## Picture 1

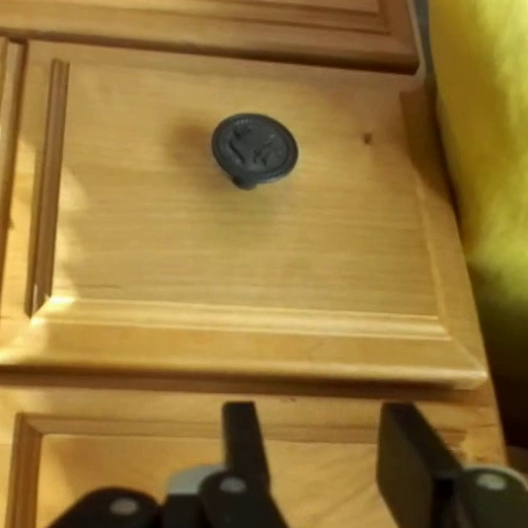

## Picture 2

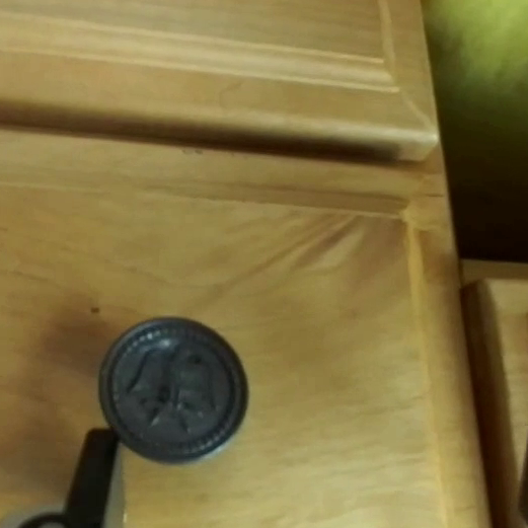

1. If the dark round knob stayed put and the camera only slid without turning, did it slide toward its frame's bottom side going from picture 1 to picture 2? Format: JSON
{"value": "no"}
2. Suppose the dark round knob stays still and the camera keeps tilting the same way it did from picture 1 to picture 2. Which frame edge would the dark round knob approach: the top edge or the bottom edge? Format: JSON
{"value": "the bottom edge"}
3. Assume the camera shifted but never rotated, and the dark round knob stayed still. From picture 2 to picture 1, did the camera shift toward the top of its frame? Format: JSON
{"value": "no"}
